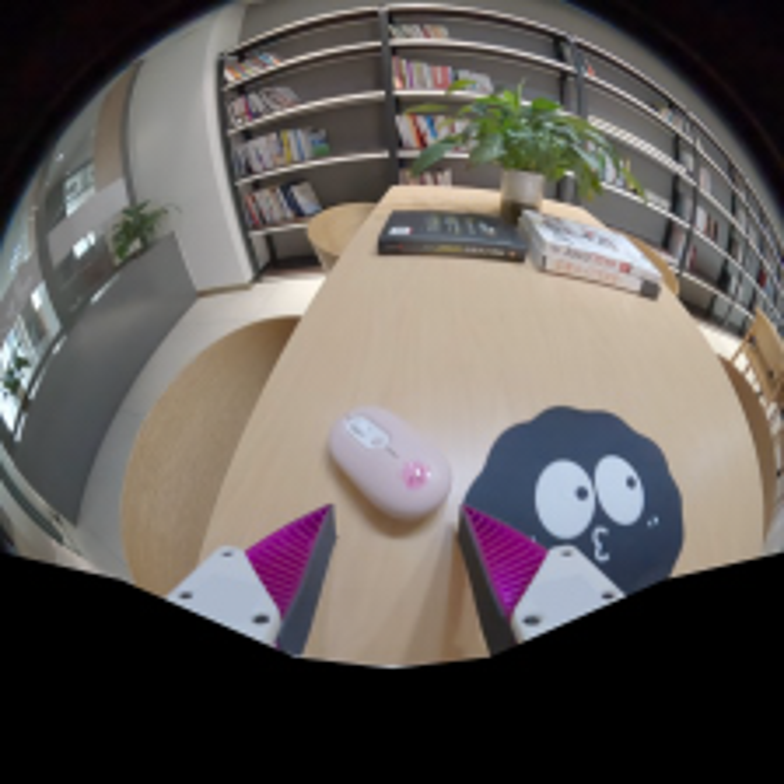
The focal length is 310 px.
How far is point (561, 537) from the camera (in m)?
0.178
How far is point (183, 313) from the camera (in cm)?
198.9
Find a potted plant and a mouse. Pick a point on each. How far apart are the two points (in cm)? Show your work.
Potted plant: pixel (526, 155), depth ≈ 39.9 cm
Mouse: pixel (404, 474), depth ≈ 19.0 cm
Gap in the image plane ≈ 55.1 cm
Depth gap = 39.9 - 19.0 = 20.9 cm
Total distance = √(gap in the image plane² + depth gap²) = √(55.1² + 20.9²) = 58.9 cm
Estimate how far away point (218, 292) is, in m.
2.110
